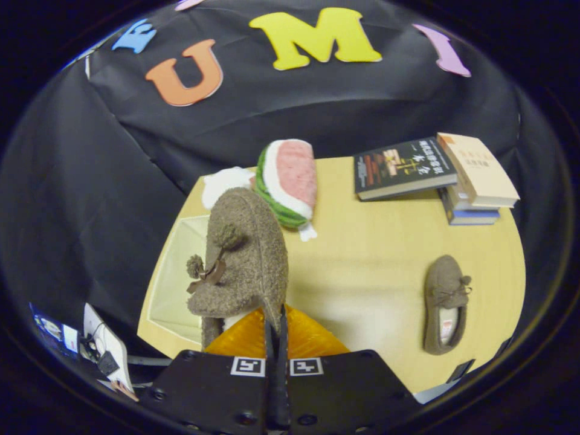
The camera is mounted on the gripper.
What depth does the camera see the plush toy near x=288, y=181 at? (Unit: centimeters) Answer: The depth is 42.7 centimeters.
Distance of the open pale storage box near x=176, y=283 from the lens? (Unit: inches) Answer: 13.4 inches, roughly.
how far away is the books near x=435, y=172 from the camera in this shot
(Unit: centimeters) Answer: Approximately 33.8 centimeters.
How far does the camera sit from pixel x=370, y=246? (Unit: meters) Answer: It's about 0.396 meters away.
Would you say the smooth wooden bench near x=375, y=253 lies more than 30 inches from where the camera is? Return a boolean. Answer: false
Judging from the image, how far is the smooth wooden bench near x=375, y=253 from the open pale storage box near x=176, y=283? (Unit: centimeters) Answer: Roughly 43.2 centimeters in a straight line.
